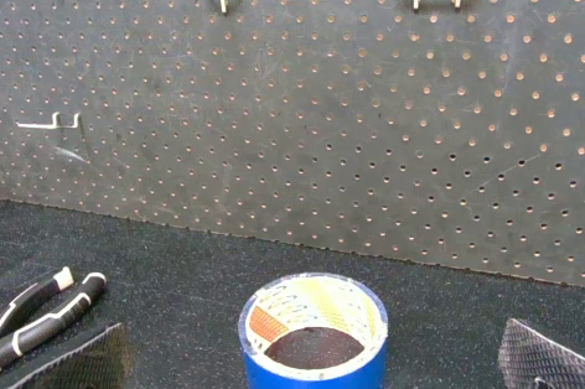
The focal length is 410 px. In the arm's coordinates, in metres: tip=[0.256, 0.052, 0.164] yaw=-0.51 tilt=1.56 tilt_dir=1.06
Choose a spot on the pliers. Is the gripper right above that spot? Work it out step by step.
Pliers: pixel (27, 330)
Spot straight below the gripper: below the image
Error right in the image ≈ -0.221 m
Error up in the image ≈ 0.141 m
Image right, in the arm's axes = (cos(yaw), sin(yaw)) = (cos(-0.51), sin(-0.51)) = (0.873, -0.488)
Image up, in the arm's axes = (-sin(yaw), cos(yaw)) = (0.488, 0.873)
Move = error right × image right + error up × image up = -0.221 × (0.873, -0.488) + 0.141 × (0.488, 0.873) = (-0.124, 0.231) m
Goal = tip + move = (0.256, 0.052) + (-0.124, 0.231) = (0.132, 0.283) m
Length of the move = √((-0.124)² + 0.231²) = 0.262 m
Lined up (within 0.02 m)? 0.262 ≥ 0.02, so no
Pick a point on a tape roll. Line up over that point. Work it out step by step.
Tape roll: pixel (316, 347)
Spot straight below the gripper: below the image
Error right in the image ≈ -0.005 m
Error up in the image ≈ 0.138 m
Image right, in the arm's axes = (cos(yaw), sin(yaw)) = (cos(-0.51), sin(-0.51)) = (0.873, -0.488)
Image up, in the arm's axes = (-sin(yaw), cos(yaw)) = (0.488, 0.873)
Move = error right × image right + error up × image up = -0.005 × (0.873, -0.488) + 0.138 × (0.488, 0.873) = (0.063, 0.123) m
Goal = tip + move = (0.256, 0.052) + (0.063, 0.123) = (0.319, 0.175) m
Length of the move = √(0.063² + 0.123²) = 0.138 m
Lined up before moving (within 0.02 m)? 0.138 ≥ 0.02, so no
